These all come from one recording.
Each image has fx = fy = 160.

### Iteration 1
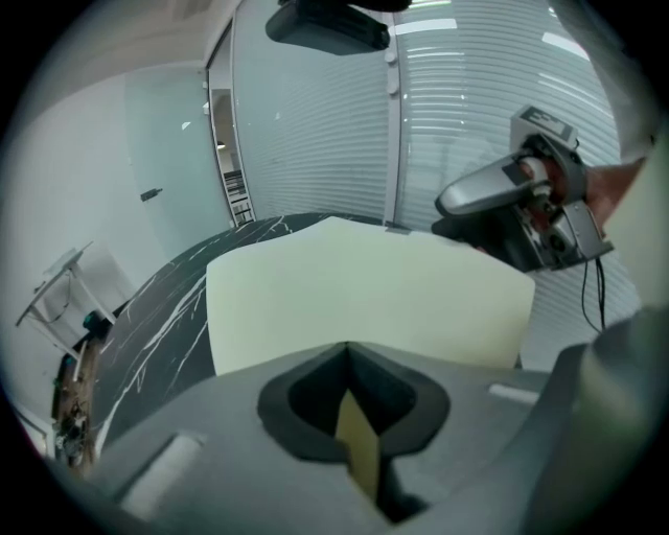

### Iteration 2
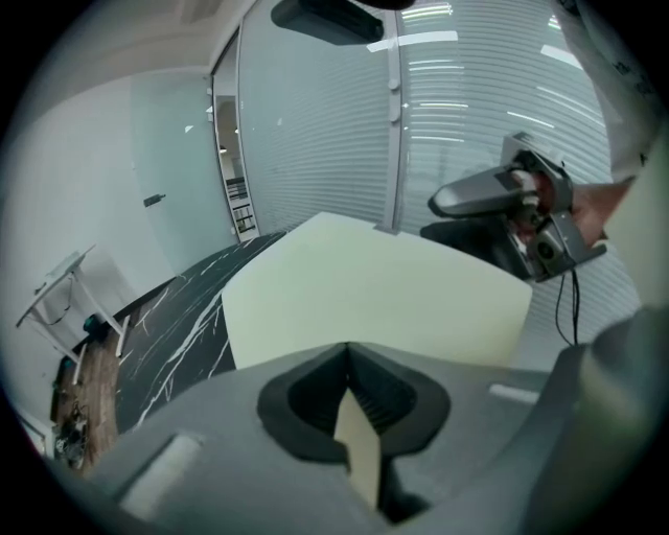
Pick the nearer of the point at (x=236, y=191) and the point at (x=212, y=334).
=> The point at (x=212, y=334) is nearer.
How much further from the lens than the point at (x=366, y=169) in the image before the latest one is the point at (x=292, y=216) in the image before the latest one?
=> Around 94 millimeters, I think.
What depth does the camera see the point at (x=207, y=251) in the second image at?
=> Around 1576 millimeters.
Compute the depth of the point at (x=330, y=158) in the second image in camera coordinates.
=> The camera is 534 millimeters from the point at (x=330, y=158) in the second image.
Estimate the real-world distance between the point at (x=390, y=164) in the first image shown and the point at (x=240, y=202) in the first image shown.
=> Looks like 2269 millimeters.
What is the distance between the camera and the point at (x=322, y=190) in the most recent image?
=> I'd say 637 millimeters.
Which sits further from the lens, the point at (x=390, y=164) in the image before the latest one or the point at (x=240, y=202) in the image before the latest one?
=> I'd go with the point at (x=240, y=202) in the image before the latest one.
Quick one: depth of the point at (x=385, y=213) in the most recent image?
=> Depth: 497 millimeters.
